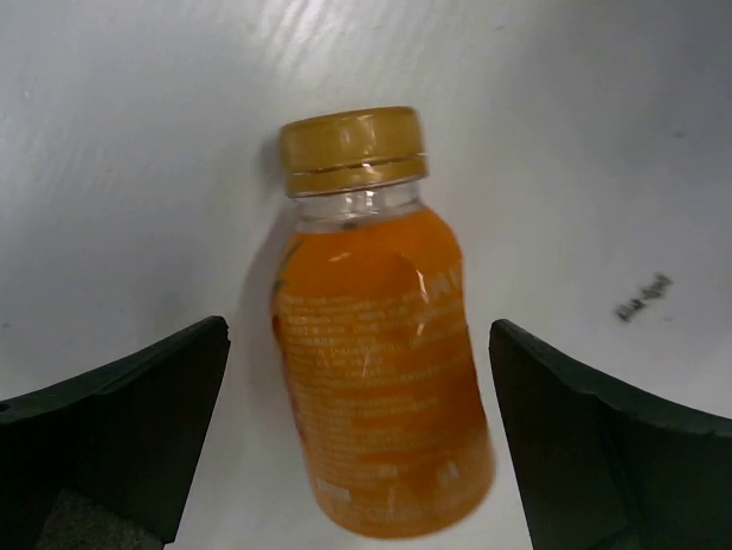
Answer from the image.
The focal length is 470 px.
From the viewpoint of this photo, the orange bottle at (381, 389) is 4.5 inches away.
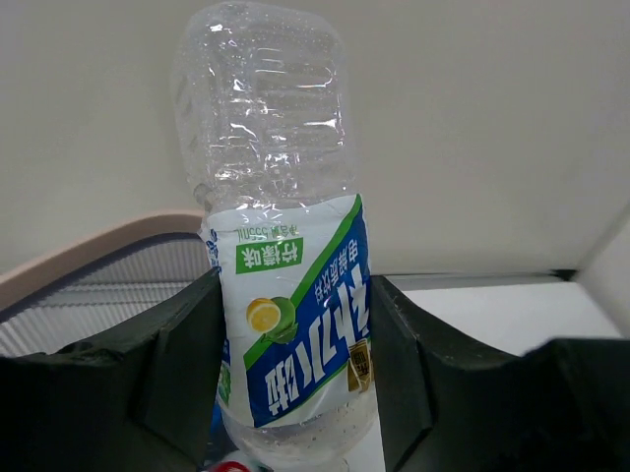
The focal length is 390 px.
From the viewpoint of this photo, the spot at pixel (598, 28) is 18.7 inches away.
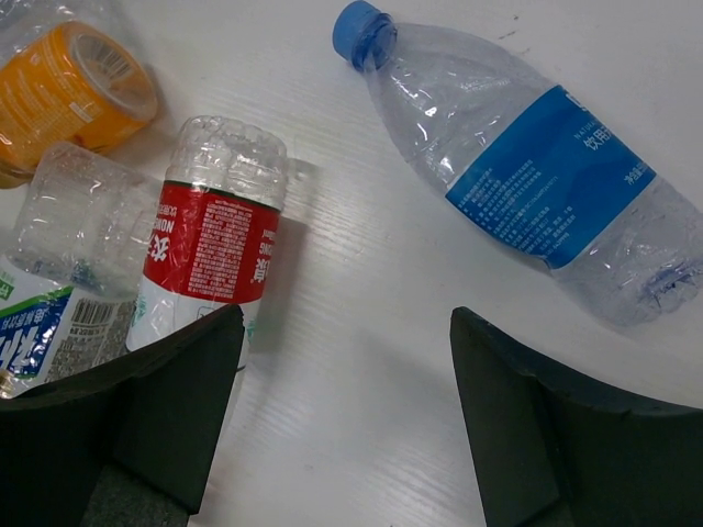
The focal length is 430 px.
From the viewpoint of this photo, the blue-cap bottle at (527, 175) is 7.6 inches away.
